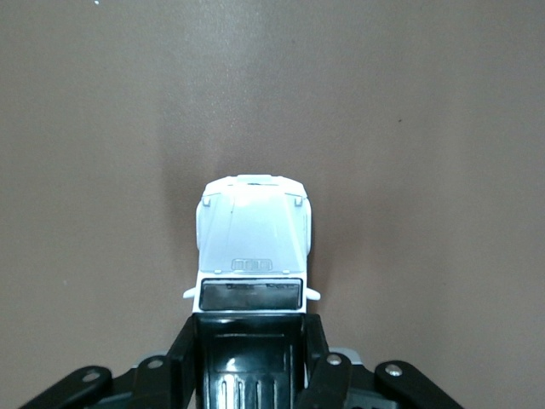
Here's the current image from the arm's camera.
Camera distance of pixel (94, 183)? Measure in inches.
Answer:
around 6.5 inches
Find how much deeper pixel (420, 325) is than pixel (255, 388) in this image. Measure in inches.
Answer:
around 2.1 inches
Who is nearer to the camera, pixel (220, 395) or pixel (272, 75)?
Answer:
pixel (220, 395)
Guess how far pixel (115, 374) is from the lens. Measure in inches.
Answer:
around 7.0 inches
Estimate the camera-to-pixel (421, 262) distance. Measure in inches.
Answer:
around 6.8 inches
